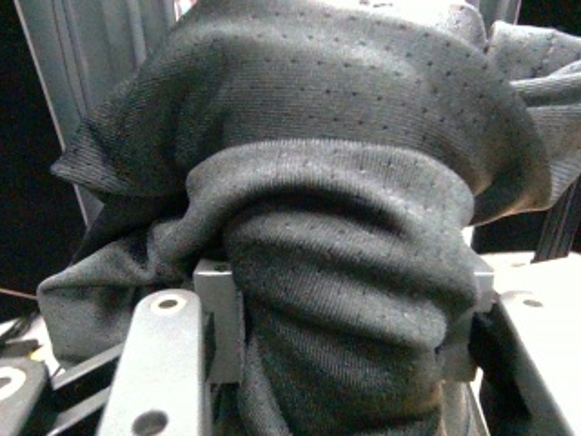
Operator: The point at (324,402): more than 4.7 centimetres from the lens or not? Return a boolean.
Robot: True
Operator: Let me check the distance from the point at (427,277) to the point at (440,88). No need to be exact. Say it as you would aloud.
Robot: Three centimetres
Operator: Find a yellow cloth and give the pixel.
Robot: Can't see any yellow cloth
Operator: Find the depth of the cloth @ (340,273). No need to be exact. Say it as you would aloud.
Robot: Seven centimetres
